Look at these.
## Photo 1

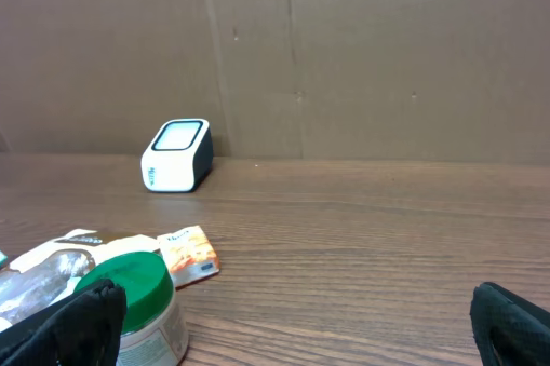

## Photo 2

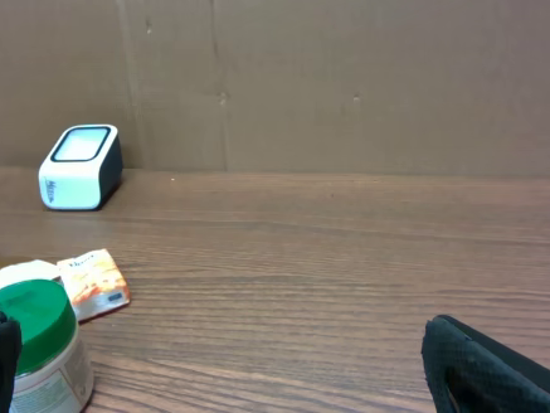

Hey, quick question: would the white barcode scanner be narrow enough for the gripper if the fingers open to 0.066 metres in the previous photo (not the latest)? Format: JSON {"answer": false}
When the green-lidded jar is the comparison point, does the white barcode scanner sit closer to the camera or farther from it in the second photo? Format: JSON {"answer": "farther"}
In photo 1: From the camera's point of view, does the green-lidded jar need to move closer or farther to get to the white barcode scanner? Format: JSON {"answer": "farther"}
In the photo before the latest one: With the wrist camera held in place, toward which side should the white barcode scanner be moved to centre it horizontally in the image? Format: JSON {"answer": "right"}
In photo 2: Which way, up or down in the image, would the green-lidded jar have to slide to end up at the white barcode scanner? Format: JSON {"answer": "up"}
